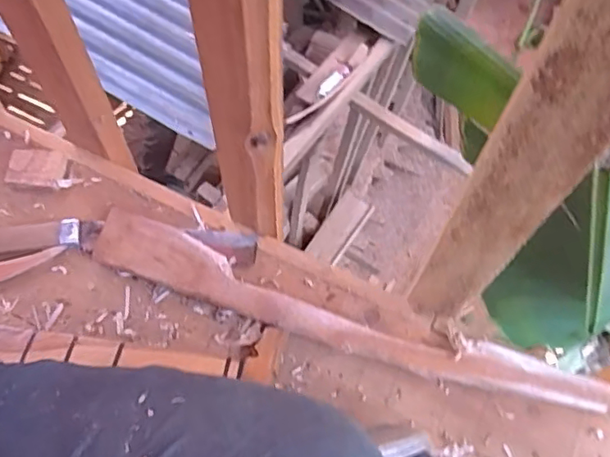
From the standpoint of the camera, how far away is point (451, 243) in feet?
1.424

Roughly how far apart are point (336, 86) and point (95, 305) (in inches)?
51.62

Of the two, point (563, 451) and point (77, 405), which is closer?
point (77, 405)

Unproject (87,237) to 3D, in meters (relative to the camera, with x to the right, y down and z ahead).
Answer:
(-0.227, 0.010, 0.600)

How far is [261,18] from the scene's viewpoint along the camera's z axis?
0.347 meters

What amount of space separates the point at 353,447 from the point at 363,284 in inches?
10.64

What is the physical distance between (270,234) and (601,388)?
34.4cm

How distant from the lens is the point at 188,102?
157.6 cm

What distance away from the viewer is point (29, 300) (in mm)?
577

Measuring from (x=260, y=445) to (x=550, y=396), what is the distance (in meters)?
0.322

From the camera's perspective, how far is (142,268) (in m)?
0.574

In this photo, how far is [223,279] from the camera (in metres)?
0.563

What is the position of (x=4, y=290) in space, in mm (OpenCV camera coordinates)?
(-302, 62, 578)

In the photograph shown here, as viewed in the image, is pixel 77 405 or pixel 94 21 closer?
pixel 77 405

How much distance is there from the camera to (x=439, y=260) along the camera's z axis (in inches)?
18.31

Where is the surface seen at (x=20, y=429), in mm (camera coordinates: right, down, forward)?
(-172, 121, 346)

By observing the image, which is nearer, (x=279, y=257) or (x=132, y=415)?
(x=132, y=415)

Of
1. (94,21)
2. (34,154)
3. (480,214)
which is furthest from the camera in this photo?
(94,21)

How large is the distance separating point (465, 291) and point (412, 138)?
4.890ft

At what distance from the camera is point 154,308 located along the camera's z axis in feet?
1.871

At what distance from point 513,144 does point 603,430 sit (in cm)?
33.5

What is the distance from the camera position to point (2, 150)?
0.642 m

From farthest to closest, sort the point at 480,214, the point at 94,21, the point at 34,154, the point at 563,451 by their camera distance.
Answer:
the point at 94,21, the point at 34,154, the point at 563,451, the point at 480,214
